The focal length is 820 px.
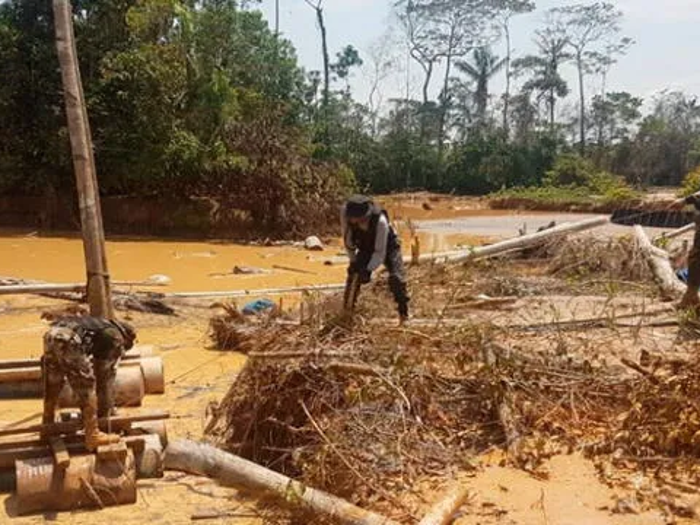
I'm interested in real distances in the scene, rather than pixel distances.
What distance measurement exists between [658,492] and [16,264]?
45.8ft

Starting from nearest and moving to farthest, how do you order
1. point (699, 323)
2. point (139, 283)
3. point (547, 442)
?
1. point (547, 442)
2. point (699, 323)
3. point (139, 283)

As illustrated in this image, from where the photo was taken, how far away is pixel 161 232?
2201 cm

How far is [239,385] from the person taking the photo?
558 centimetres

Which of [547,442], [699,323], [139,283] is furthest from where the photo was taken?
[139,283]

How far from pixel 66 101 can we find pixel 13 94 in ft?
53.3

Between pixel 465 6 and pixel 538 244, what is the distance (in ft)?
114

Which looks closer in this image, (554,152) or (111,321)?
(111,321)

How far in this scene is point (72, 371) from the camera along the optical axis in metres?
4.86

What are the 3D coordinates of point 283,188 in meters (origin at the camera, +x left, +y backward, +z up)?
(1.70, -21.02, 1.88)

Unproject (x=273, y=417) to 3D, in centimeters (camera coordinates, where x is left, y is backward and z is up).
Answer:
(50, -538, -102)

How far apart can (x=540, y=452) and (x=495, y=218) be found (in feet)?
88.3

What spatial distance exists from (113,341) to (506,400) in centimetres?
257

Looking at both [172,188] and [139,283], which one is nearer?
[139,283]

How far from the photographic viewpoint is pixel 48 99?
21185 mm

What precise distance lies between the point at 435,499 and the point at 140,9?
61.5ft

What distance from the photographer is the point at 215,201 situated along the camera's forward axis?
21.6 m

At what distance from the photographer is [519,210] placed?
35055 mm

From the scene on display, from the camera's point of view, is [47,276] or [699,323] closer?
[699,323]

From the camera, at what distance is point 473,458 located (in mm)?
5107

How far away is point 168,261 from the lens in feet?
55.9

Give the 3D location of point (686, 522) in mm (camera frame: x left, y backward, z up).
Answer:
(-1740, -4351, -1349)

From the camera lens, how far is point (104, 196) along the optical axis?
22404 mm
